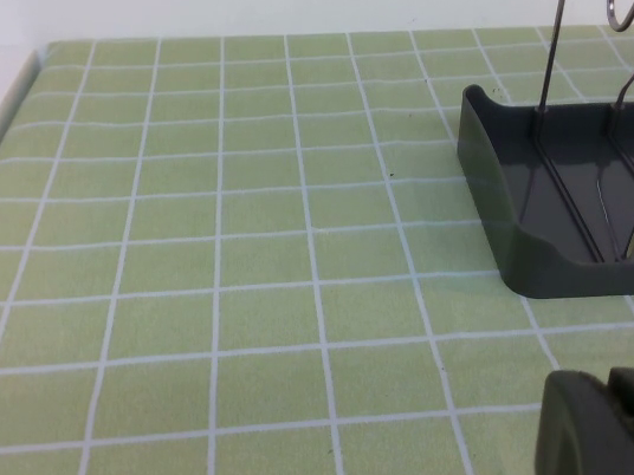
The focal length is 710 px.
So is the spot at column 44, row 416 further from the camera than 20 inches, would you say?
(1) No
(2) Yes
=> 1
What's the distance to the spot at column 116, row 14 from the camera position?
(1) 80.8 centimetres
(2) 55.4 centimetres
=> 2
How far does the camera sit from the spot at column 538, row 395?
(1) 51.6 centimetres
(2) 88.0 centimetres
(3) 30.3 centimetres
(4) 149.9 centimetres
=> 3
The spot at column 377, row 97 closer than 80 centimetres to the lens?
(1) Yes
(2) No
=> 1
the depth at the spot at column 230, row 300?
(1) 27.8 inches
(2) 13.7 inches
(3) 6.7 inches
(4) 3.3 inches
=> 2
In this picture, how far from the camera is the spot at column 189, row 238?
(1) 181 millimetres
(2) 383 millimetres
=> 2
